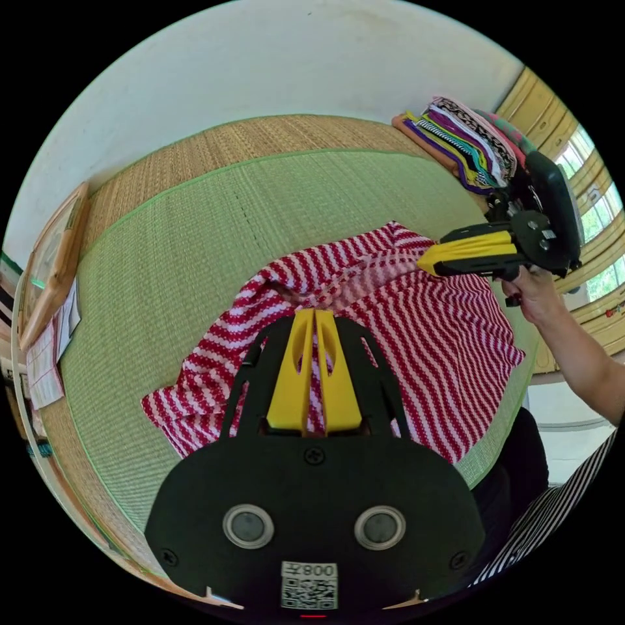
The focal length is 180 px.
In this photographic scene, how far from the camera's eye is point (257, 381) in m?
0.075

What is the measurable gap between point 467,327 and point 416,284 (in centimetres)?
13.2

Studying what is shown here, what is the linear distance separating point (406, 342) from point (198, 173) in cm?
49.8

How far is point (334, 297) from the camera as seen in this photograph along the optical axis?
0.228 metres

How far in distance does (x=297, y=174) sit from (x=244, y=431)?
15.81 inches

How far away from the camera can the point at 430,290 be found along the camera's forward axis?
0.253m

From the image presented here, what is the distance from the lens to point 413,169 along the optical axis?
397 millimetres

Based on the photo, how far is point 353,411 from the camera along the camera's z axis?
0.066 meters

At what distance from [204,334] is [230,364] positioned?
0.055 meters

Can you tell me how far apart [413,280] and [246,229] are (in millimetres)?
263

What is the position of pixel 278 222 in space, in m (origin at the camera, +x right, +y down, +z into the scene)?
(-0.060, -0.146, 0.258)

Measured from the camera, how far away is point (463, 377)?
0.228 metres

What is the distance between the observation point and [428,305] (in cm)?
25.2

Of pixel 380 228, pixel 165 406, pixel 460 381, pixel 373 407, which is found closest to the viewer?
pixel 373 407

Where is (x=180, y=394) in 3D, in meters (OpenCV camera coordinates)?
(-0.160, 0.090, 0.167)

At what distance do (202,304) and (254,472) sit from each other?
22.5 centimetres

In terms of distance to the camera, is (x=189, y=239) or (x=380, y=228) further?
(x=380, y=228)

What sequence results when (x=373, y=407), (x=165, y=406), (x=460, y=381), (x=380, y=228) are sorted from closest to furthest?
(x=373, y=407)
(x=165, y=406)
(x=460, y=381)
(x=380, y=228)

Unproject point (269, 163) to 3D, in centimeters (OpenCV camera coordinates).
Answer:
(-9.8, -31.8, 29.4)

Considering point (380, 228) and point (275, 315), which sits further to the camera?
point (380, 228)

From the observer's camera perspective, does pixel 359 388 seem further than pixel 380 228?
No

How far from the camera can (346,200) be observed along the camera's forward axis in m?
0.297

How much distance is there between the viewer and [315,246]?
26.0cm
